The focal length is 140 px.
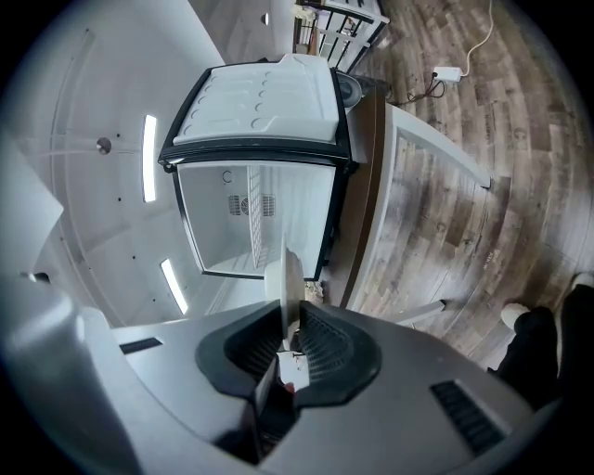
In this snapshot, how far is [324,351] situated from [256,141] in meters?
0.334

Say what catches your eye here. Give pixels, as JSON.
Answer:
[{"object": "plate", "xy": [285, 277]}]

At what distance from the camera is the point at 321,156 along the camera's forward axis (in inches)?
10.65

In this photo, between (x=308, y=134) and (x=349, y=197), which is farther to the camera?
(x=349, y=197)

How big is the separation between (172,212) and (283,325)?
4.117 metres

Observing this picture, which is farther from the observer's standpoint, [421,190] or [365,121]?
[421,190]

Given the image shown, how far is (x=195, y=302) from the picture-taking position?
3317 mm

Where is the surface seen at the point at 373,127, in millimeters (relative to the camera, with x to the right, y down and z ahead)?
(159, -222, 224)

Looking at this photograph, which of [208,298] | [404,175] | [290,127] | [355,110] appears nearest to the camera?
[290,127]

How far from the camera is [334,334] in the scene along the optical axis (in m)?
0.068

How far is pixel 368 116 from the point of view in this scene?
231 millimetres

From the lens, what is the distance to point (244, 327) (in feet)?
0.213

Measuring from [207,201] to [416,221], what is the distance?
125.8 cm

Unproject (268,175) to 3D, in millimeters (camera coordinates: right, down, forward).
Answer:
(-106, -232, 513)

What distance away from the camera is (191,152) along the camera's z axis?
24.1cm

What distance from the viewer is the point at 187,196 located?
0.348 m

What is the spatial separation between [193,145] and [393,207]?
135.7 cm

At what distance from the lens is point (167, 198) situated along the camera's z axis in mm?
2563
